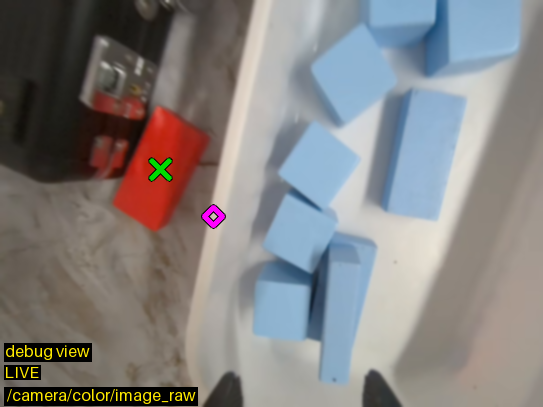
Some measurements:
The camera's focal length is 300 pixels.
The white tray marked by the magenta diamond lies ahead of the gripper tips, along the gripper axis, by 4.3cm.
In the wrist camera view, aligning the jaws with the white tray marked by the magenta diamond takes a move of 3.6cm to the left and 3.3cm up.
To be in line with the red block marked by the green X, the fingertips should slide 8.0cm to the left.
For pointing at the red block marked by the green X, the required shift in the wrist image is up.
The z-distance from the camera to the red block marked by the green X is 16.8cm.
